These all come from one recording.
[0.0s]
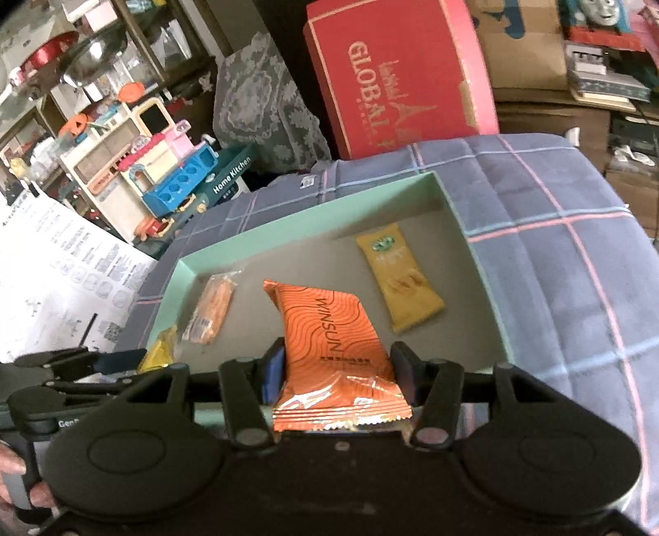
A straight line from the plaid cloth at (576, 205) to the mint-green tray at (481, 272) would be 20.7cm long.
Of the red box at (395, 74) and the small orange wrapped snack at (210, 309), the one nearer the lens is the small orange wrapped snack.
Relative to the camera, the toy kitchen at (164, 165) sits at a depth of 86.2cm.
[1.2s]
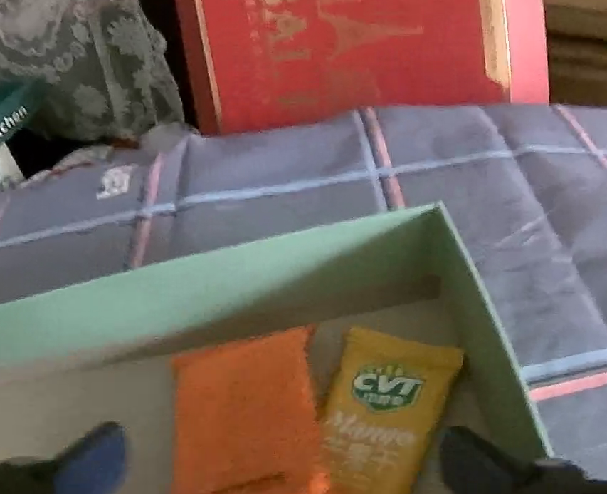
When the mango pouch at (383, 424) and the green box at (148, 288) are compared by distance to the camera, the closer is the mango pouch.
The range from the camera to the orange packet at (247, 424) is 19.4cm.
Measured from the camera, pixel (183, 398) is 21.0cm away.
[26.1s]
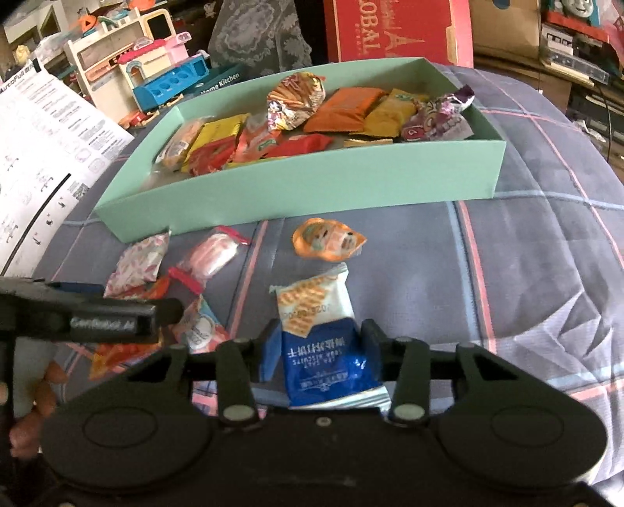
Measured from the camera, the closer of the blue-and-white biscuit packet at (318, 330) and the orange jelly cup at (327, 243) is the blue-and-white biscuit packet.
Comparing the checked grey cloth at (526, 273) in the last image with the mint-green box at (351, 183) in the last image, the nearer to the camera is the checked grey cloth.
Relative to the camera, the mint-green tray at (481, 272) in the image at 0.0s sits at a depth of 21.9cm.
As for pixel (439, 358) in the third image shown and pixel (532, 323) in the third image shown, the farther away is pixel (532, 323) in the third image shown.
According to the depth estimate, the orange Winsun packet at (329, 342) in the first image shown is 13.1cm from the camera.
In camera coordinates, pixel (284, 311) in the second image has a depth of 24.5cm.
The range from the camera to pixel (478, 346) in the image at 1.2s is 19.2cm.
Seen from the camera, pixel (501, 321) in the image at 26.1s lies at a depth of 15.3cm.
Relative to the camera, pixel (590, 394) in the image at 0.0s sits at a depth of 16.8cm.
